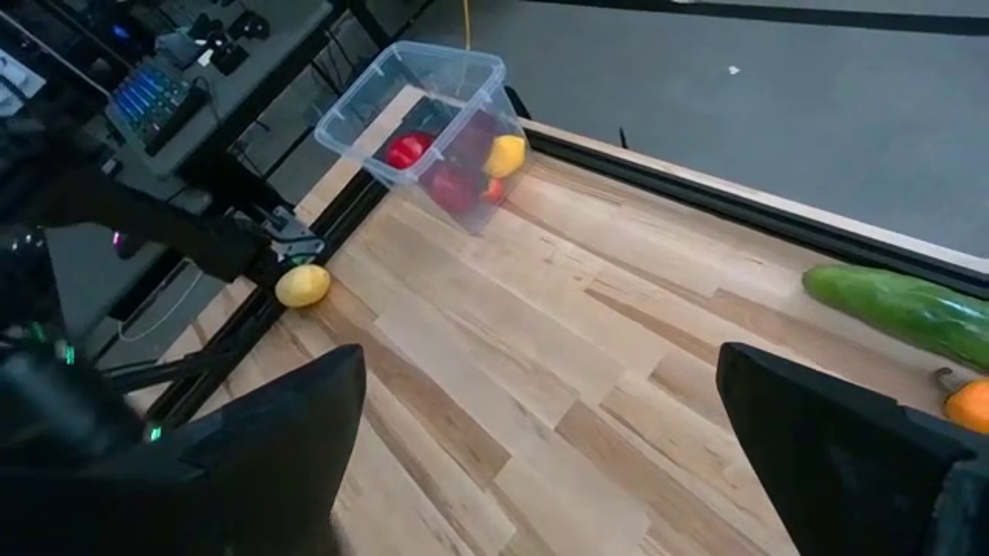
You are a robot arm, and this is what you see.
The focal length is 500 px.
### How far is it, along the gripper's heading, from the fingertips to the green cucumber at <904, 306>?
Approx. 243 mm.

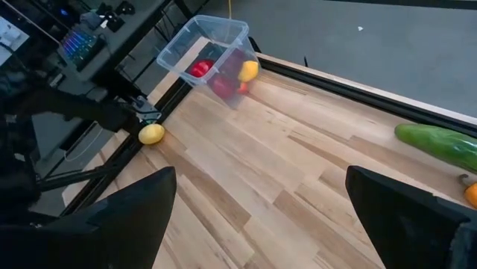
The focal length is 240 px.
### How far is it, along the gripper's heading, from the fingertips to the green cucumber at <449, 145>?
Approx. 235 mm.

